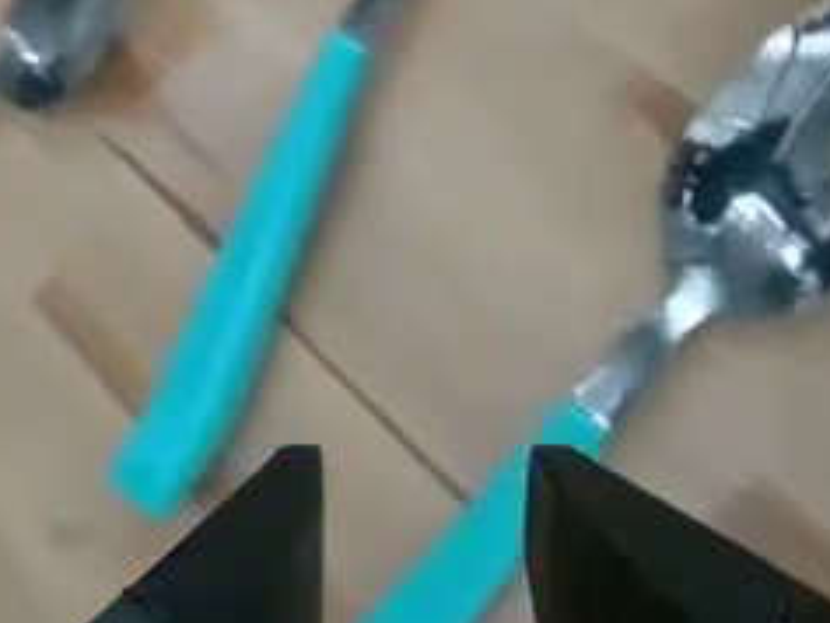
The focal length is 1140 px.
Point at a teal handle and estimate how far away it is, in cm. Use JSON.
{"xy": [218, 355], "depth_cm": 24.2}
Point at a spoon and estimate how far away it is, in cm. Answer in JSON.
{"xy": [61, 22], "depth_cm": 27.5}
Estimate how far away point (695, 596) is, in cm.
7.5
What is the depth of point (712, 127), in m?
0.197
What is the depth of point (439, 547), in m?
0.217
